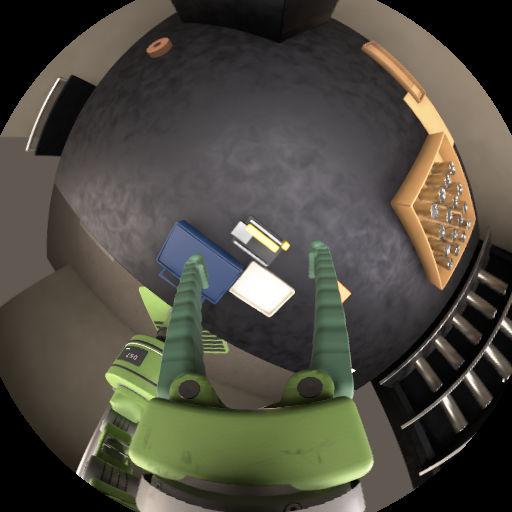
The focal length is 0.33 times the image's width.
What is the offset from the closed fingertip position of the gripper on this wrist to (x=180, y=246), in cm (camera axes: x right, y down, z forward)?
(-20.2, -3.1, 19.0)

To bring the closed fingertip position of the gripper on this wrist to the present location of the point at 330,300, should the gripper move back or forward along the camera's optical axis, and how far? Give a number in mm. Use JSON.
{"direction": "back", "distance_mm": 133}

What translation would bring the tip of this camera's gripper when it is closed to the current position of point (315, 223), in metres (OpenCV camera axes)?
(0.165, -0.097, 0.217)

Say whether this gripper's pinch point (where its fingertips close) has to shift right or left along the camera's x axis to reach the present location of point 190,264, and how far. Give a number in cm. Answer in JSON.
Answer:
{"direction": "left", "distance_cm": 8.4}

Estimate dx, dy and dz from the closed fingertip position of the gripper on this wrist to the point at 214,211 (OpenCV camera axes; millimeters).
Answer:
(-114, -127, 211)

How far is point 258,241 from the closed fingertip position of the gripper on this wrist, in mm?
224

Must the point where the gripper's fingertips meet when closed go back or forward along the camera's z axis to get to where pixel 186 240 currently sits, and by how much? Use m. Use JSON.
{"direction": "forward", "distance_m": 0.182}

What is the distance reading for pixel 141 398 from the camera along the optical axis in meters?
0.38

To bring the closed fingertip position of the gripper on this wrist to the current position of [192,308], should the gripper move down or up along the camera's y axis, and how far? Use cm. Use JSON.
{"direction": "down", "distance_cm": 3.2}

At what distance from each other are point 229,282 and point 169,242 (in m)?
0.20

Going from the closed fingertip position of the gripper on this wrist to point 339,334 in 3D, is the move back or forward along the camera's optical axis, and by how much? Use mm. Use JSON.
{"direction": "back", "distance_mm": 162}

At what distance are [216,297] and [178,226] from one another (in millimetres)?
227

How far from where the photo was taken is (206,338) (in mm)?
1017

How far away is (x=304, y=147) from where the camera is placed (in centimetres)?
38.4

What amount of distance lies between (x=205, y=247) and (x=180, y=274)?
123 millimetres

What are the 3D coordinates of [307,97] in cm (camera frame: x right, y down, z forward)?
(15.1, -46.3, 32.8)

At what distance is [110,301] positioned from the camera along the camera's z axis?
1600mm

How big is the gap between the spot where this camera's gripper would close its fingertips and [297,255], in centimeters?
27.4

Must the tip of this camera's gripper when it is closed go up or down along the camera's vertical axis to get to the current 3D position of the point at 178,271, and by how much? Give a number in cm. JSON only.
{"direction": "down", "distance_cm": 3.9}

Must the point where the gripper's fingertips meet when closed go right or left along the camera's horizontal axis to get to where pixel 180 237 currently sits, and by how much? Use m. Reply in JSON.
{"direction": "left", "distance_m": 0.198}
